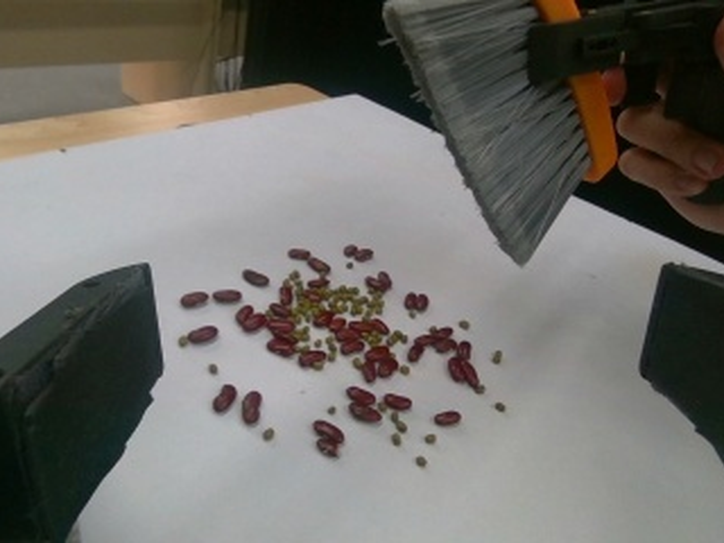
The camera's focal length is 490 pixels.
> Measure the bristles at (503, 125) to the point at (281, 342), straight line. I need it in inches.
The distance is about 6.2 inches.
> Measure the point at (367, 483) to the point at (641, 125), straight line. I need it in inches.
The distance is about 9.3 inches.
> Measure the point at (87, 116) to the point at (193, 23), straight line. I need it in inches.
The distance is about 52.7 inches.
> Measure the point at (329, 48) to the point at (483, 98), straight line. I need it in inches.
The distance is about 44.4 inches.
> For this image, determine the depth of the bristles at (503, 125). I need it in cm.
I'd estimate 22.2 centimetres.
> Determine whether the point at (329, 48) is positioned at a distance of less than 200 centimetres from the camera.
yes
